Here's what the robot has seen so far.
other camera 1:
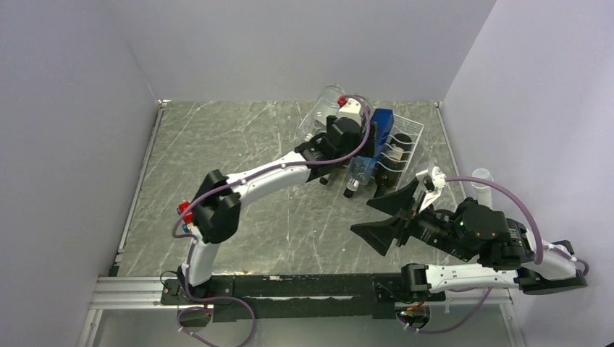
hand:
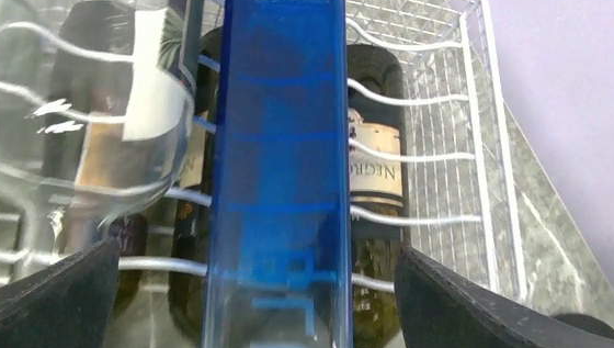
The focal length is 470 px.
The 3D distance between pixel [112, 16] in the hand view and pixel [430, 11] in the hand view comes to 0.39 metres.
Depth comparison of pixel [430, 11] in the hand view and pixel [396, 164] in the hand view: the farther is pixel [430, 11] in the hand view.
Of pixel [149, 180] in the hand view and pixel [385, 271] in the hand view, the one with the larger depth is pixel [385, 271] in the hand view.
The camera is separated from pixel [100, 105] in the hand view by 0.19 metres.
